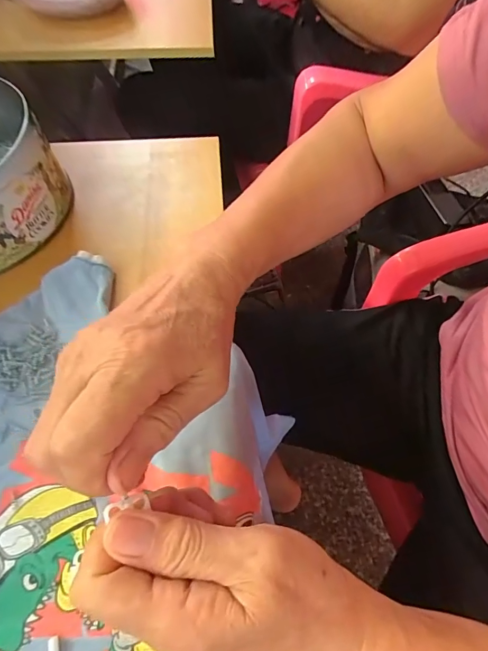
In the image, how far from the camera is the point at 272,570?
151 mm

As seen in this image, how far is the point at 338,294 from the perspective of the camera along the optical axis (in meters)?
0.808

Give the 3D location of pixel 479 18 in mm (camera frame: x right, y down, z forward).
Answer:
(135, -173, 221)

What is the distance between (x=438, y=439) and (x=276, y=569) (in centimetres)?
28.6

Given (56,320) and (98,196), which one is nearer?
(56,320)

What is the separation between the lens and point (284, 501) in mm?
659

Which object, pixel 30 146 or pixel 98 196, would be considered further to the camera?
pixel 98 196

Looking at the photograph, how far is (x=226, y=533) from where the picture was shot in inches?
6.41

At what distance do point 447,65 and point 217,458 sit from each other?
282 millimetres

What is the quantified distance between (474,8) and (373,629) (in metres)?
0.333

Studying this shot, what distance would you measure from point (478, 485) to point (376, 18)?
2.108 feet

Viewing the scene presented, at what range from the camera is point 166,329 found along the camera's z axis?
179 mm

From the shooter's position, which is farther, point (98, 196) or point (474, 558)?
point (98, 196)

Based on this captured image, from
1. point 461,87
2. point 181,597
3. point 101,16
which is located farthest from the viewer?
point 101,16

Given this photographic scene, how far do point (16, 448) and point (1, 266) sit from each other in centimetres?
16.2

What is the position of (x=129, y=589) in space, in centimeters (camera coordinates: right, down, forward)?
(-4.3, 10.2, 14.9)

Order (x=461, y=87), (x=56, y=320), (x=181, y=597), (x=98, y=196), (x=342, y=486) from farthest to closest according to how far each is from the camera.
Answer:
(x=342, y=486) > (x=98, y=196) > (x=56, y=320) > (x=461, y=87) > (x=181, y=597)

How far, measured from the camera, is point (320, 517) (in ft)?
2.317

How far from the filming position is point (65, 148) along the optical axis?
447 mm

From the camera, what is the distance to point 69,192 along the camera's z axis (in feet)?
1.275

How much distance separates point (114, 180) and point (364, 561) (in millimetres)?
708

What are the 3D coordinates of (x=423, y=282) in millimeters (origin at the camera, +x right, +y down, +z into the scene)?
(204, -46, 430)

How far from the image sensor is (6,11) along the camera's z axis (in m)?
0.644
